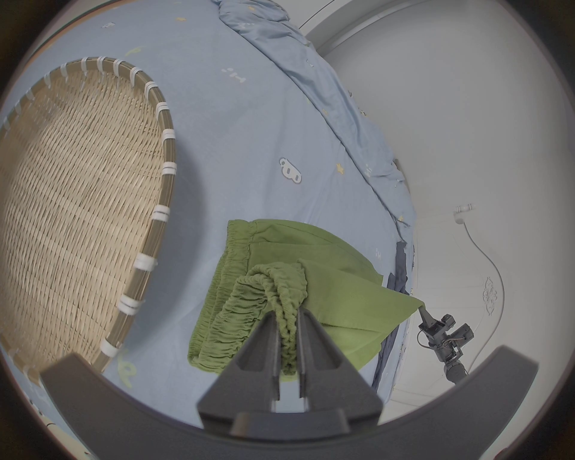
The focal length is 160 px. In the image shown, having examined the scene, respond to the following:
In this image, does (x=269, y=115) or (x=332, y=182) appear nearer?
(x=269, y=115)

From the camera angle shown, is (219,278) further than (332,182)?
No

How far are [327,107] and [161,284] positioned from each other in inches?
21.86

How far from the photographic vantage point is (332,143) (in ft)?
1.266

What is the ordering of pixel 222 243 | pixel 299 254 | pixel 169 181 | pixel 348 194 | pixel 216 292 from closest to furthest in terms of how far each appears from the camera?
1. pixel 169 181
2. pixel 216 292
3. pixel 222 243
4. pixel 299 254
5. pixel 348 194

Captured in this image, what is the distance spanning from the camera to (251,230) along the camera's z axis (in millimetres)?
177

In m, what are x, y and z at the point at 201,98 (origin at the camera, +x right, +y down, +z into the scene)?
(-0.127, -0.195, 0.169)

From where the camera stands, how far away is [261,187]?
217 mm

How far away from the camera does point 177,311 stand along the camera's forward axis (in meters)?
0.127

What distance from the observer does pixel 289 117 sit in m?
0.285

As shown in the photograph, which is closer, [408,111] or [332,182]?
[332,182]

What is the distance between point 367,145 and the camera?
464 millimetres

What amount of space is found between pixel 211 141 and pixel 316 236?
0.660 feet

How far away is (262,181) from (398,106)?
1.517 metres

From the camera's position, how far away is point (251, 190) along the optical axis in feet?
0.674

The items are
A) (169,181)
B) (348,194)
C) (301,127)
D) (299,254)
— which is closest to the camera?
(169,181)

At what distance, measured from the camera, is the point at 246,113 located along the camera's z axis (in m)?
0.218

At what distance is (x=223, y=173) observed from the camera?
7.22 inches

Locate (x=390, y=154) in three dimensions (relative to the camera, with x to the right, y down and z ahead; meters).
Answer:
(0.505, -0.368, 0.631)

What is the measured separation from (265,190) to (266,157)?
60mm

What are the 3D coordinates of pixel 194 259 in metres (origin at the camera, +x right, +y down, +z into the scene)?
(-0.098, 0.031, 0.149)

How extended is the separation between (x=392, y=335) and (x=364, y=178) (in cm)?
66.8
